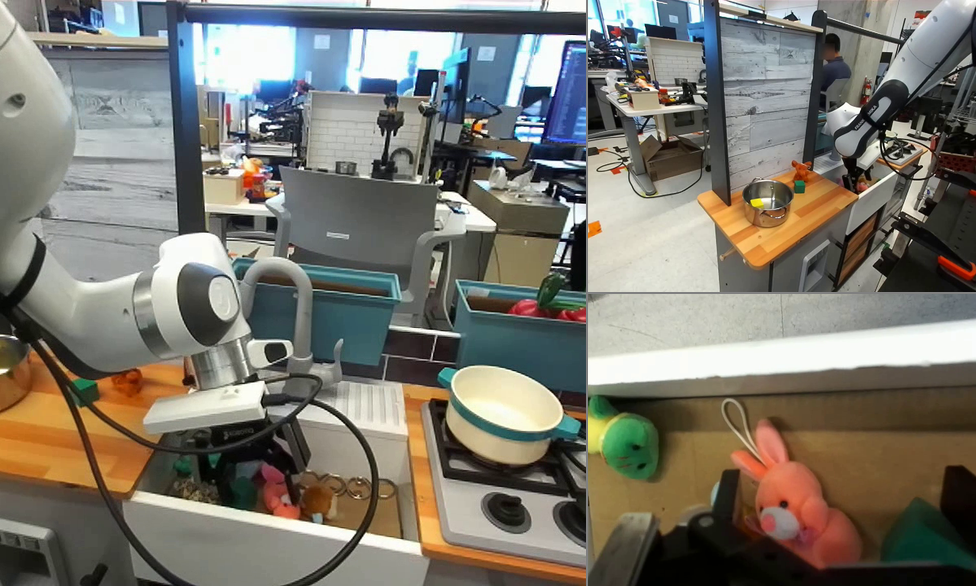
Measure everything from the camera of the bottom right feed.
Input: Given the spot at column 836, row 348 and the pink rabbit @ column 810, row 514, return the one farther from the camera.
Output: pink rabbit @ column 810, row 514
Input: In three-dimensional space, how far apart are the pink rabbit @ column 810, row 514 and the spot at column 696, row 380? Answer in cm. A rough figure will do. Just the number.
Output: 8
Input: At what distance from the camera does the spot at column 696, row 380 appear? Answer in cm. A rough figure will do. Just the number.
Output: 15
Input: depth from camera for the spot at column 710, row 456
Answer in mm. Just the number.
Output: 223
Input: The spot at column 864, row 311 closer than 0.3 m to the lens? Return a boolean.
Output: False
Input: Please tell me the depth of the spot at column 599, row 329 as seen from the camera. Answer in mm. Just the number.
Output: 892
